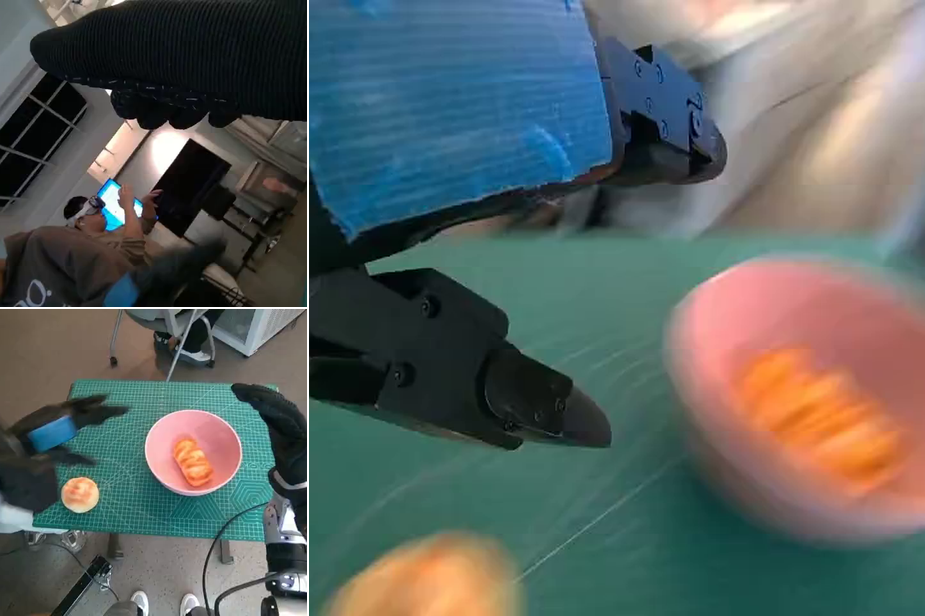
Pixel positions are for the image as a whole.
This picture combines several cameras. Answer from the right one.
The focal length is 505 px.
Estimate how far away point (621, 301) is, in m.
0.47
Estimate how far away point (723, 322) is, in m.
0.36
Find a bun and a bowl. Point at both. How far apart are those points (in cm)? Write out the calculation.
Bun: at (426, 578), depth: about 23.2 cm
Bowl: at (844, 436), depth: about 30.3 cm
Offset across the image: about 23.0 cm
Depth offset = 30.3 - 23.2 = 7.1 cm
Distance = sqrt(offset across the image^2 + depth offset^2) = sqrt(23.0^2 + 7.1^2) = 24.1 cm
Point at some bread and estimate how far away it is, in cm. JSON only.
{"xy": [819, 411], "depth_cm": 31.6}
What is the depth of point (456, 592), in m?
0.23
